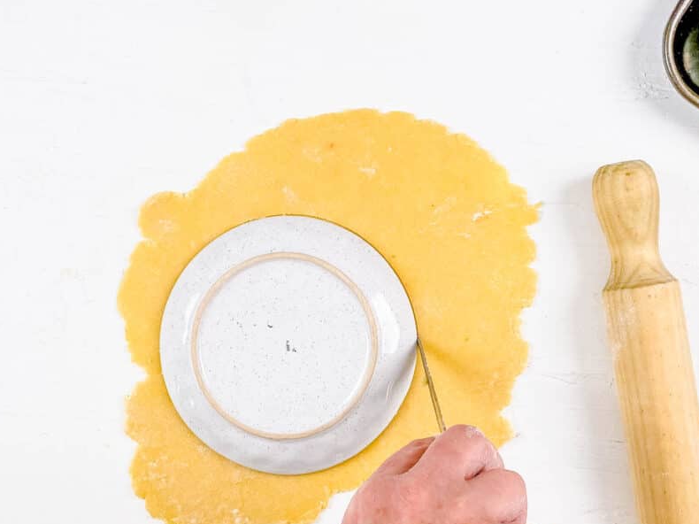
(1) depth from camera for the white ceramic plate at <288, 344>
(A) 63.6 cm
(B) 7.3 cm
(C) 30.9 cm
(D) 15.0 cm
Solution: (A)
(2) Checking: how far is the point at <71, 111> from my camera right now?
(A) 116.3 cm
(B) 354.3 cm
(C) 203.0 cm
(D) 66.7 cm
Solution: (D)
(3) Is the tan ring on plate at <261, 261> less than 100 cm out from the lens?
(A) No
(B) Yes
Solution: (B)
(4) Give me the range from the camera to the rolling pin handle at <631, 223>.
(A) 22.3 cm
(B) 31.3 cm
(C) 62.0 cm
(D) 44.1 cm
Solution: (C)
